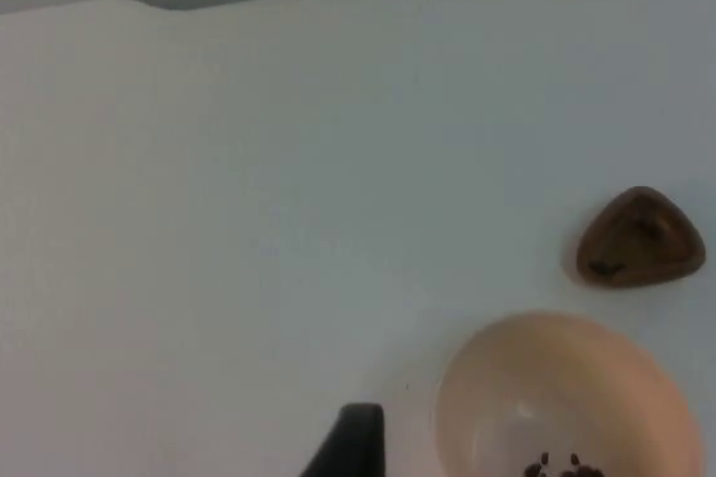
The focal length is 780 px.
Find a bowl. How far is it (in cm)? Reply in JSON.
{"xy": [553, 383], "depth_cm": 47.3}
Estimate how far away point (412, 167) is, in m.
0.577
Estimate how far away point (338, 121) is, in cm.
59.0
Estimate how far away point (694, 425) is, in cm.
41.9
